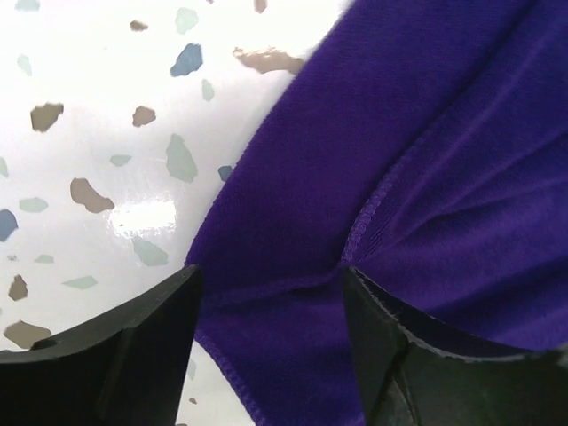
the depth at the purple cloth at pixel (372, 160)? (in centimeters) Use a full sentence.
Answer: Seen from the camera, the purple cloth at pixel (372, 160) lies at a depth of 15.8 cm.
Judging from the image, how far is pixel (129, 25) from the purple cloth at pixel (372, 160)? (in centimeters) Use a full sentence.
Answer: The distance of pixel (129, 25) from the purple cloth at pixel (372, 160) is about 11.4 cm.
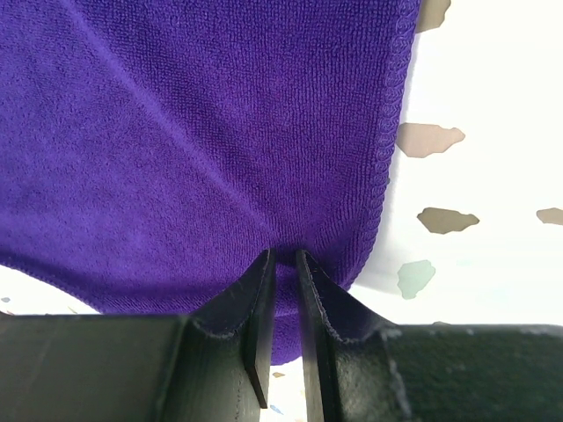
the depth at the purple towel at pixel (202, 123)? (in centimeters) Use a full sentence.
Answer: Seen from the camera, the purple towel at pixel (202, 123) lies at a depth of 13.3 cm.
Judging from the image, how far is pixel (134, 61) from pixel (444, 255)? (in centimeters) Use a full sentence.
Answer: The distance of pixel (134, 61) from pixel (444, 255) is about 13.6 cm.
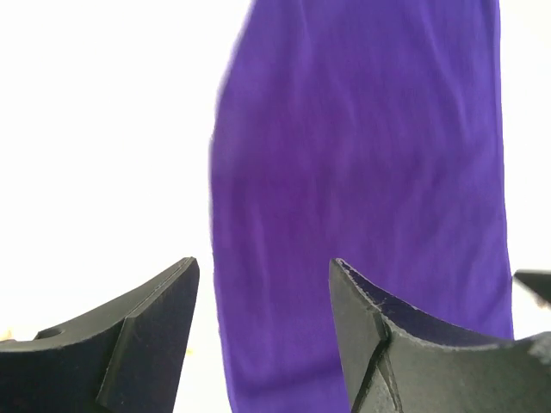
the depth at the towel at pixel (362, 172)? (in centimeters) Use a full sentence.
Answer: Seen from the camera, the towel at pixel (362, 172) lies at a depth of 27.8 cm.
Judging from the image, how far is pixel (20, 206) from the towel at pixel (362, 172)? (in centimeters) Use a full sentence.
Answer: The distance of pixel (20, 206) from the towel at pixel (362, 172) is about 24.8 cm.
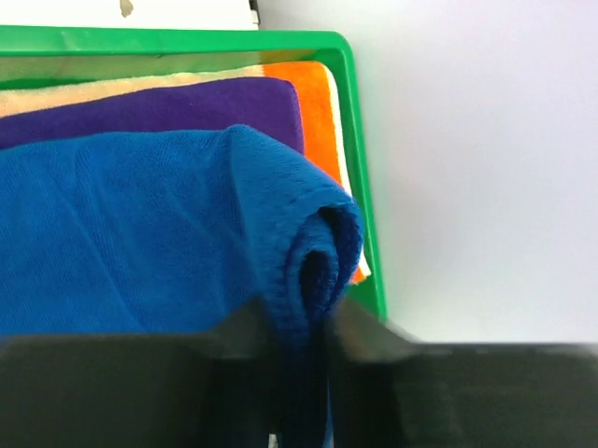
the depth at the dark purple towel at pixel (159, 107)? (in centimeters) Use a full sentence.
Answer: Seen from the camera, the dark purple towel at pixel (159, 107) lies at a depth of 19.4 cm.
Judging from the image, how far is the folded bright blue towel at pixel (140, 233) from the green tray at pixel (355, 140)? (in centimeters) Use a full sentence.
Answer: The distance of the folded bright blue towel at pixel (140, 233) from the green tray at pixel (355, 140) is about 17.3 cm.
